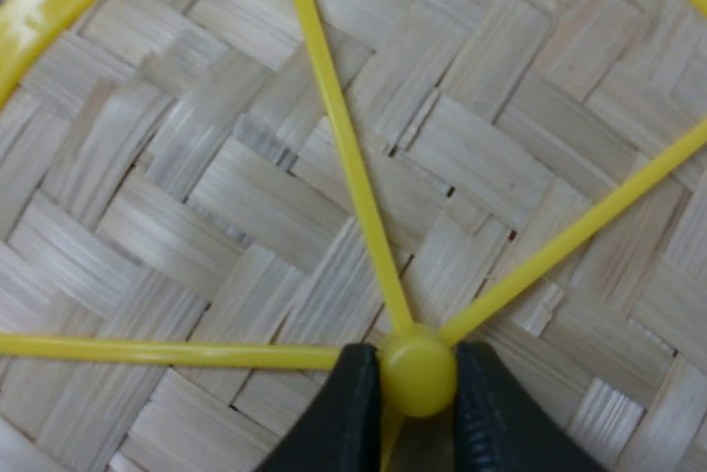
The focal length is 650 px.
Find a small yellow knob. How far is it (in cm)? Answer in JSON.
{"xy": [417, 357], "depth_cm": 10.7}
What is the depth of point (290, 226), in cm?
12.5
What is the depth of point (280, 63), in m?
0.132
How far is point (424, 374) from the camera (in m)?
0.106
